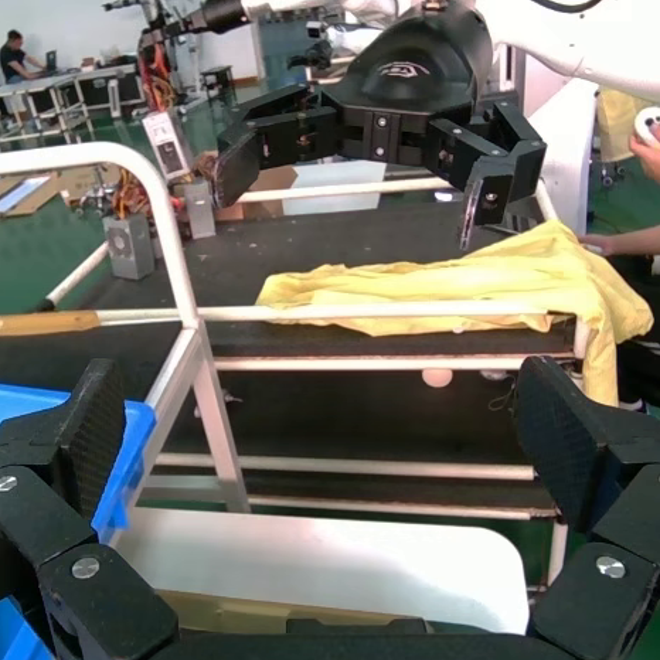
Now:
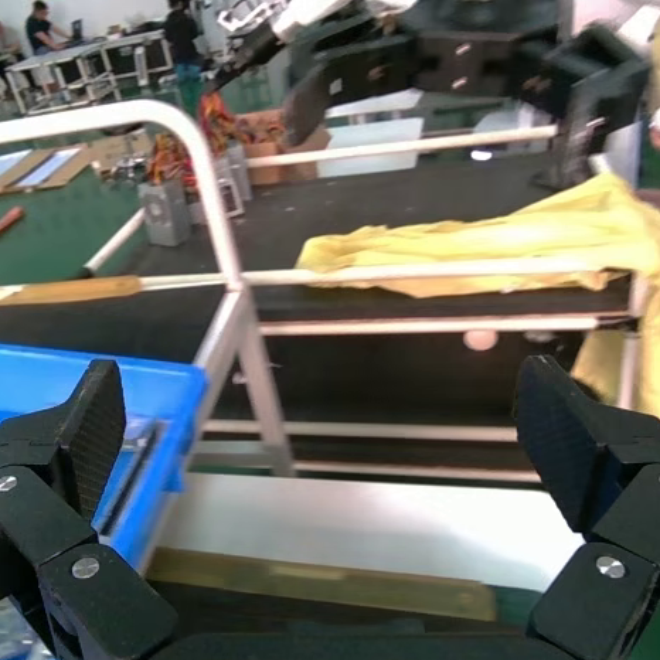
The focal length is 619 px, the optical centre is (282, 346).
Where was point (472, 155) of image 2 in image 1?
[435, 196]
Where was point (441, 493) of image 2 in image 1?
[388, 529]
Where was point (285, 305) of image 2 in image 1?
[243, 340]
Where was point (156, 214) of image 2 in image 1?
[120, 247]
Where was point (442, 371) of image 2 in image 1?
[397, 408]
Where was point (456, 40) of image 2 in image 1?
[378, 113]
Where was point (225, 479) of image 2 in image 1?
[178, 514]
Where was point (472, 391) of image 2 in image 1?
[428, 427]
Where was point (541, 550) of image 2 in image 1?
[484, 586]
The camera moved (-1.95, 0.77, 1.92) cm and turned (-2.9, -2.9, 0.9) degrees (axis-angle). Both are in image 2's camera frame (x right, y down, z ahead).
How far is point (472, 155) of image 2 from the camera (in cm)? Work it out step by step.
Match in image 1: (435, 196)
Lens distortion: small
With the camera's turn undone = (435, 196) rotated by (2.9, 2.9, -0.9) degrees = (468, 157)
Parallax in x = 468 − 472 = -4 px, too small to triangulate
Depth ≈ 171.1 cm
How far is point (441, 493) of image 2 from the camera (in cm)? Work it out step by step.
Match in image 1: (388, 529)
Lens distortion: small
With the camera's turn undone = (388, 529) rotated by (2.9, 2.9, -0.9) degrees = (422, 495)
Parallax in x = 422 − 441 = -19 px
Pixels from centre = 422 − 282 = 140 px
Depth = (focal length × move right − pixels from centre × move ahead) / parallax = (619 × (-1.95) − 140 × 1.92) / (-19) = (-1207.05 − 268.8) / (-19) = -1475.85 / (-19) = 77.7 cm
